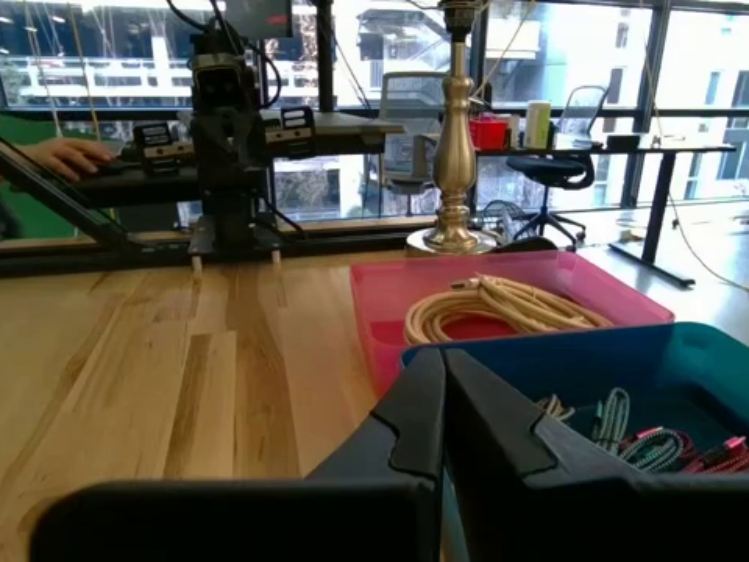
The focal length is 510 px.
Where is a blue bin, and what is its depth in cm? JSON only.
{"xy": [710, 391], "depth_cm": 39.6}
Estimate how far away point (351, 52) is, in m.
3.269
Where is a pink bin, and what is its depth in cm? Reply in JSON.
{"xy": [392, 283], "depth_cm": 55.4}
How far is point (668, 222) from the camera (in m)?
3.656
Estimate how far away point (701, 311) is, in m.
2.522
